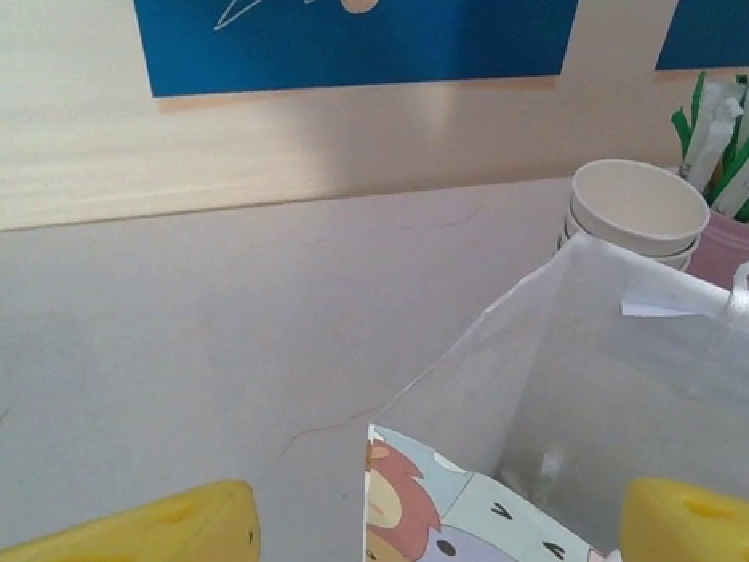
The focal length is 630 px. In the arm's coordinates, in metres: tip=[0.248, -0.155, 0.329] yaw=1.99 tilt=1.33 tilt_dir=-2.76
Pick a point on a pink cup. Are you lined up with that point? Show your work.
Pink cup: at (728, 244)
Spot straight below the gripper: below the image
Gap right in the image ~ 0.241 m
Gap up in the image ~ 0.324 m
Image right, in the arm's axes = (cos(yaw), sin(yaw)) = (cos(1.99), sin(1.99)) = (-0.407, 0.913)
Image up, in the arm's axes = (-sin(yaw), cos(yaw)) = (-0.913, -0.407)
Move = gap right * image right + gap up * image up = 0.241 * (-0.407, 0.913) + 0.324 * (-0.913, -0.407) = (-0.394, 0.088) m
New position = tip + move = (0.248, -0.155) + (-0.394, 0.088) = (-0.146, -0.067) m
Distance to move = sqrt((-0.394)**2 + 0.088**2) = 0.404 m
Lined up (within 0.02 m)? 0.404 >= 0.02, so no
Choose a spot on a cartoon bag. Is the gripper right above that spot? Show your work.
Cartoon bag: at (615, 369)
Spot straight below the gripper: below the image
Gap right in the image ~ 0.085 m
Gap up in the image ~ 0.121 m
Image right, in the arm's axes = (cos(yaw), sin(yaw)) = (cos(1.99), sin(1.99)) = (-0.407, 0.913)
Image up, in the arm's axes = (-sin(yaw), cos(yaw)) = (-0.913, -0.407)
Move = gap right * image right + gap up * image up = 0.085 * (-0.407, 0.913) + 0.121 * (-0.913, -0.407) = (-0.145, 0.028) m
New position = tip + move = (0.248, -0.155) + (-0.145, 0.028) = (0.103, -0.127) m
Distance to move = sqrt((-0.145)**2 + 0.028**2) = 0.148 m
Lined up (within 0.02 m)? 0.148 >= 0.02, so no
